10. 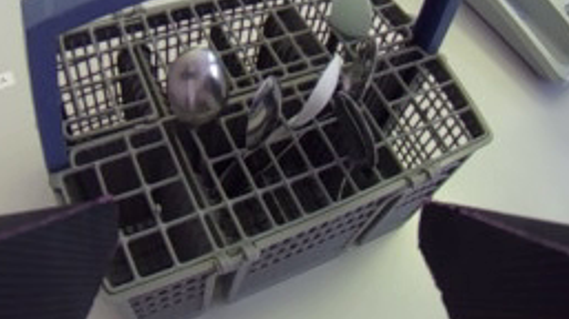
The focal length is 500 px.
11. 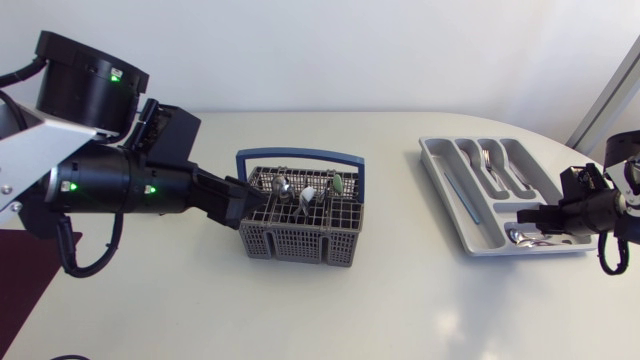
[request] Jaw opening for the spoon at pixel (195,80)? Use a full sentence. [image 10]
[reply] The estimated width of the spoon at pixel (195,80) is 1 in.
